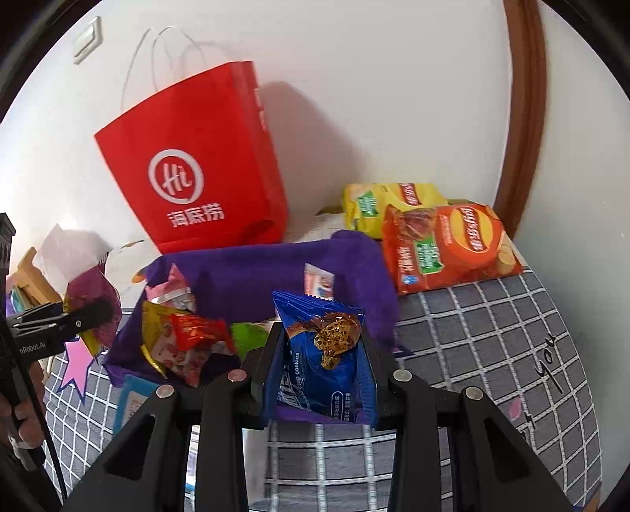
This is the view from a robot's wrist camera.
Report the point-to-point distance between the blue cookie pack at (321, 355) and the surface at (301, 302).

About 0.028m

I need to know: is the surface at (283, 206) nearer the camera than the surface at (301, 302) is? True or false?

False

Figure out whether the surface at (251, 228) or the surface at (479, 321) is nearer the camera.

The surface at (479, 321)

Guess how far the blue cookie pack at (321, 355) is from the lens.

About 0.105m

